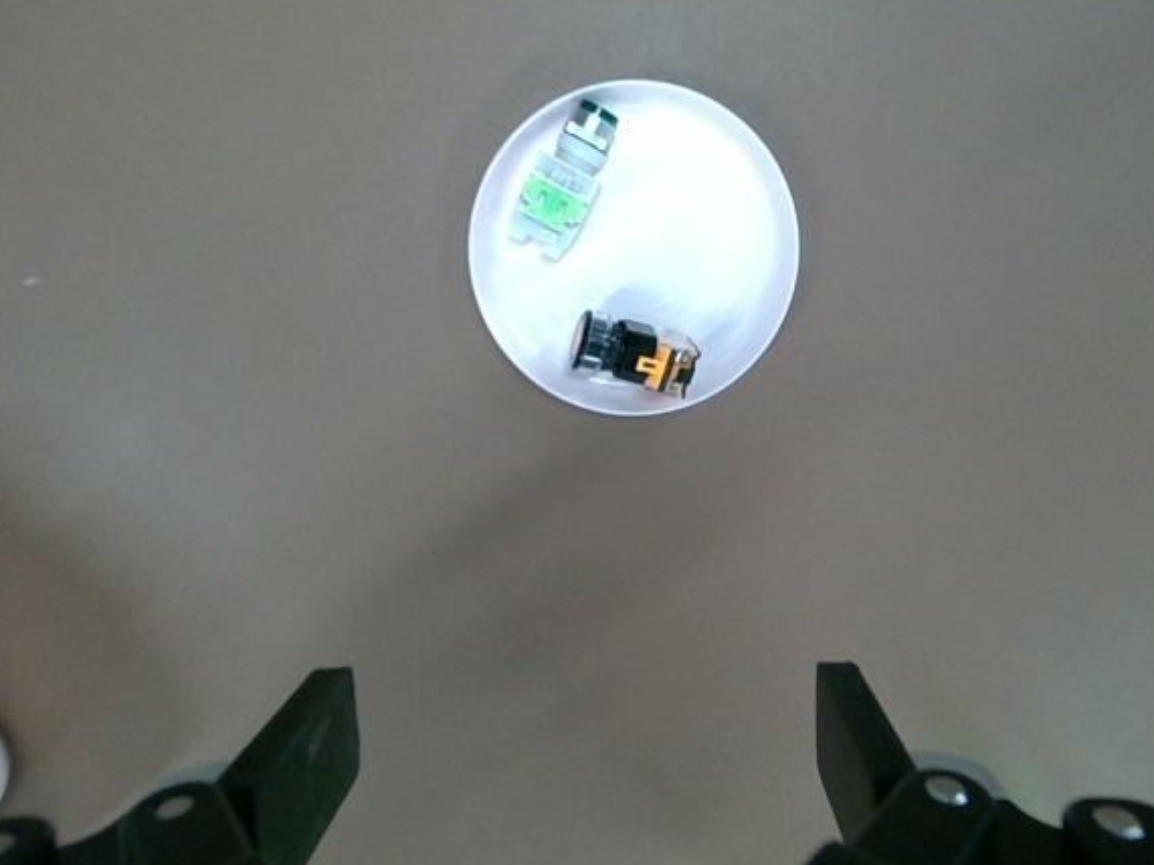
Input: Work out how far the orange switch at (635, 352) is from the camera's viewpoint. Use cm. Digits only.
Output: 43.1
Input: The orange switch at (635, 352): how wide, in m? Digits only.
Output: 0.032
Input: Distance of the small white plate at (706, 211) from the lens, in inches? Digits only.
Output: 17.5
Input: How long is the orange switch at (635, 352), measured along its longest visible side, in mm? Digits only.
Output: 69
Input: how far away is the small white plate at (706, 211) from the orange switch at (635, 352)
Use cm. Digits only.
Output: 9.2
